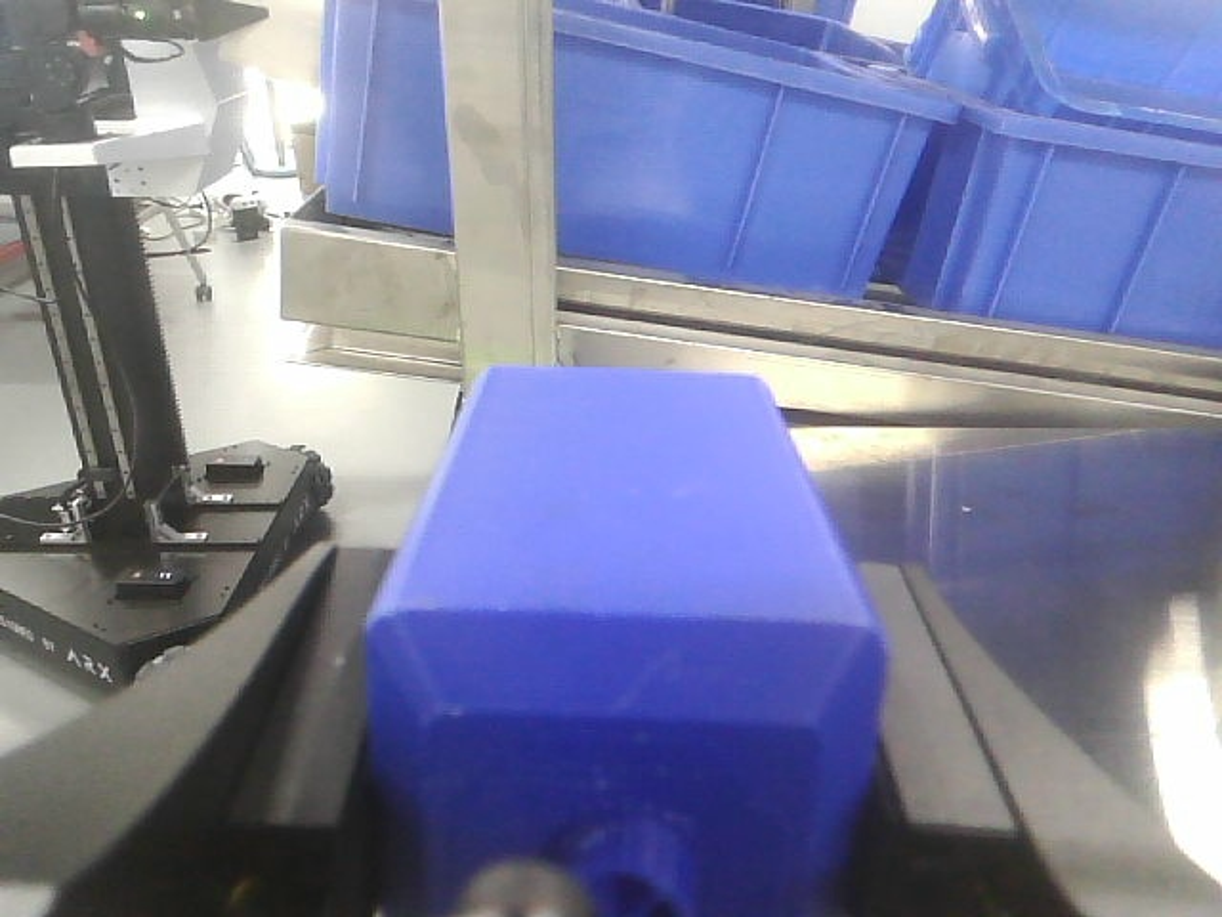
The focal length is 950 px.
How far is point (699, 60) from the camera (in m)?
0.649
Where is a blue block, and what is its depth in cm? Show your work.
Pixel: (623, 612)
Edges: (367, 637), (882, 648)
Size in pixels = √((882 - 367)² + (648 - 637)²) = 515 px
True size ≈ 3.9 cm
Distance from the camera = focal length × true size / size in pixels = 950 × 3.9 / 515 = 7.2 cm
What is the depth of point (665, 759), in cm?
7.3
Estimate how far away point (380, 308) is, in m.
0.653
